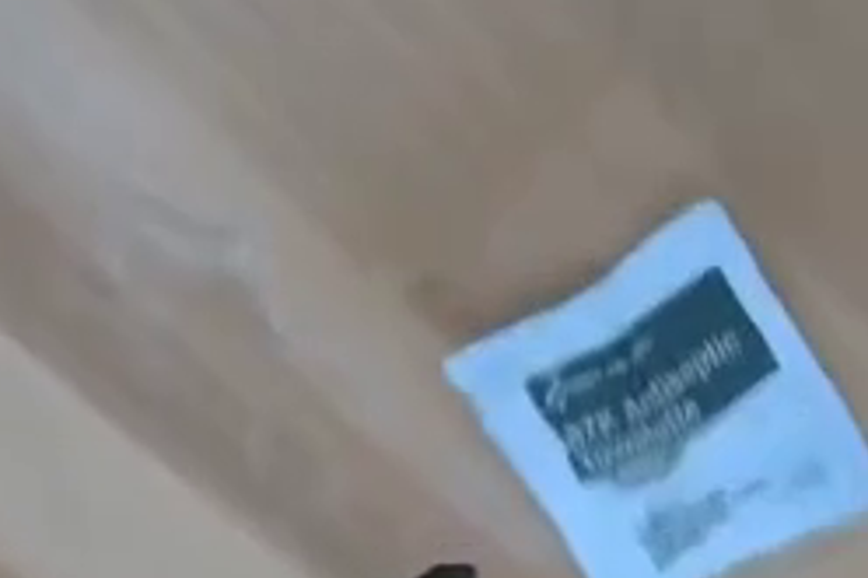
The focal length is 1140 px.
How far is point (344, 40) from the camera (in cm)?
15.5
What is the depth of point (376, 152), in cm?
16.0
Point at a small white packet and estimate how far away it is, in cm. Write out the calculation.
Location: (652, 394)
Edge pixels: (583, 290), (749, 554)
Span in pixels = √((749 − 583)² + (554 − 290)²) = 312 px
Real span ≈ 5.0 cm
Depth = focal length × real span / span in pixels = 1140 × 5.0 / 312 = 18.3 cm
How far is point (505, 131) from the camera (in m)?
0.160
